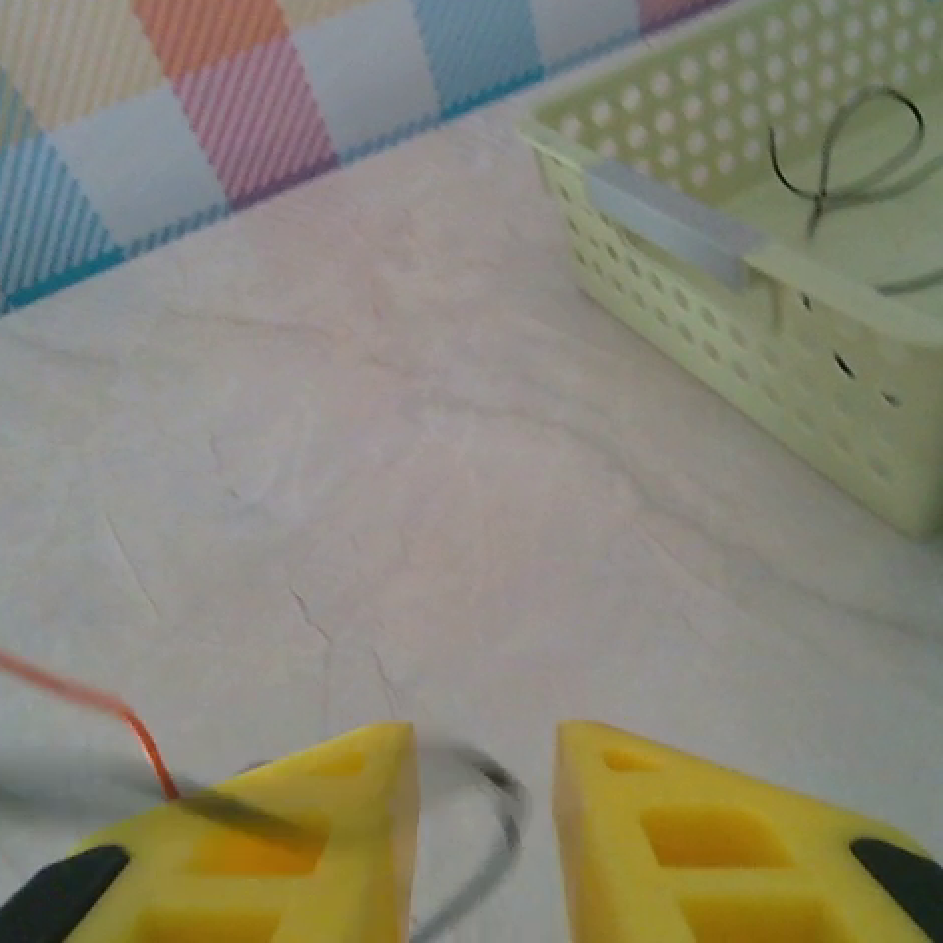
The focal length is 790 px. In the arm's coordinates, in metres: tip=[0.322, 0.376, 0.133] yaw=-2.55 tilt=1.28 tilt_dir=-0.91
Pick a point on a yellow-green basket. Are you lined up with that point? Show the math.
Yellow-green basket: at (742, 327)
Spot straight below the gripper: below the image
Gap right in the image: about 0.071 m
Gap up in the image: about 0.164 m
Image right, in the arm's axes = (cos(yaw), sin(yaw)) = (cos(-2.55), sin(-2.55)) = (-0.830, -0.558)
Image up, in the arm's axes = (-sin(yaw), cos(yaw)) = (0.558, -0.830)
Move = gap right * image right + gap up * image up = 0.071 * (-0.830, -0.558) + 0.164 * (0.558, -0.830) = (0.033, -0.176) m
New position = tip + move = (0.322, 0.376) + (0.033, -0.176) = (0.355, 0.200) m
Distance to move = sqrt(0.033^2 + (-0.176)^2) = 0.179 m
Lined up (within 0.02 m)? 0.179 >= 0.02, so no
